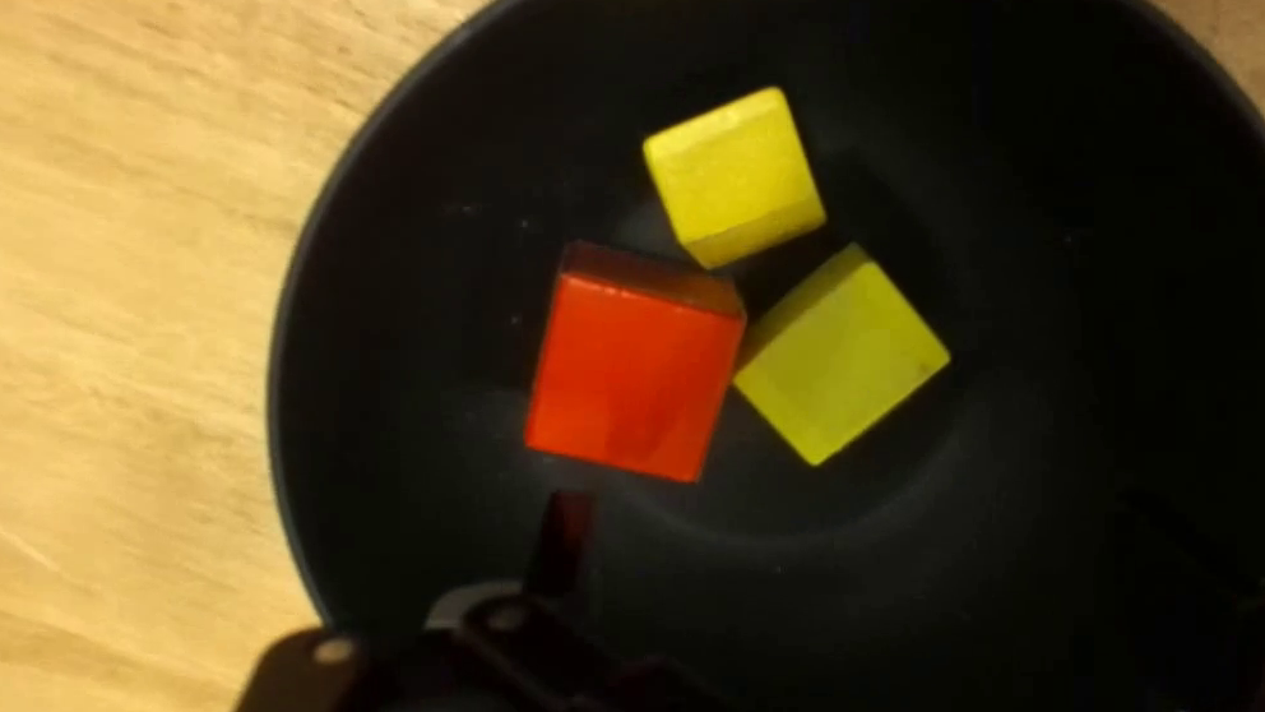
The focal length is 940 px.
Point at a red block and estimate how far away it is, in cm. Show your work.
Location: (638, 356)
Opposite edges: (612, 466), (660, 262)
Size in pixels = sqrt((660 - 612)^2 + (466 - 262)^2) = 210 px
True size ≈ 4.2 cm
Depth = focal length * true size / size in pixels = 940 * 4.2 / 210 = 18.8 cm
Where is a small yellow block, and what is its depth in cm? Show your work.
Location: (728, 165)
Opposite edges: (666, 208), (803, 153)
Size in pixels = sqrt((803 - 666)^2 + (208 - 153)^2) = 148 px
True size ≈ 2.7 cm
Depth = focal length * true size / size in pixels = 940 * 2.7 / 148 = 17.1 cm
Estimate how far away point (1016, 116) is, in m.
0.166
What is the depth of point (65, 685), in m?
0.254
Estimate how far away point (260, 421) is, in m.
0.221
